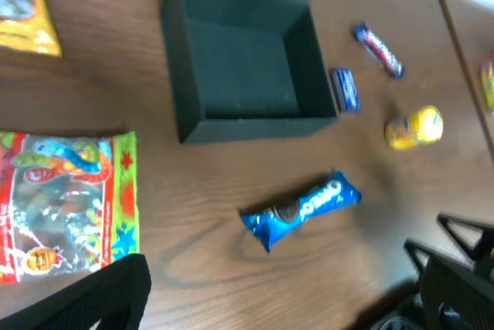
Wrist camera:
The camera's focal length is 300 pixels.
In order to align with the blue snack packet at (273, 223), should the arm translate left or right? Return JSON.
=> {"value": "left"}
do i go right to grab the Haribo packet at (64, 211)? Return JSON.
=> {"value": false}
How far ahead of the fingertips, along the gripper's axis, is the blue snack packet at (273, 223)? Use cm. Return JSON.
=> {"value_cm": 22.1}
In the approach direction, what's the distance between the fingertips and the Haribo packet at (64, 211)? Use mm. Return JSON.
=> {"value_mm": 148}
